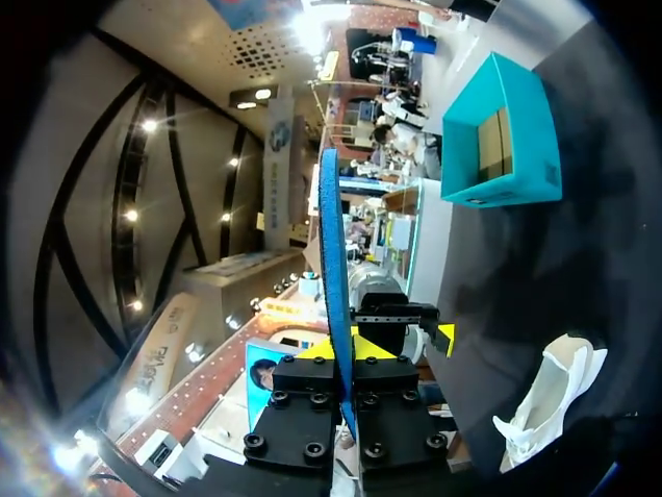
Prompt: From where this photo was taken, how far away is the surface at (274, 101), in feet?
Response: Roughly 17.5 ft

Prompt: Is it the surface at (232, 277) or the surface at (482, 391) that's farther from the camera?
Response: The surface at (232, 277)

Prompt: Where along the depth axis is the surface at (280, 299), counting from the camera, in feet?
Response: Roughly 19.2 ft

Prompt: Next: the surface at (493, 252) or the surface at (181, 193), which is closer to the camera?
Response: The surface at (493, 252)

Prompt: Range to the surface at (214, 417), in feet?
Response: Roughly 6.9 ft

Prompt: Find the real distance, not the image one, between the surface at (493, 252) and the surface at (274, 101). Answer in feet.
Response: Roughly 22.7 ft

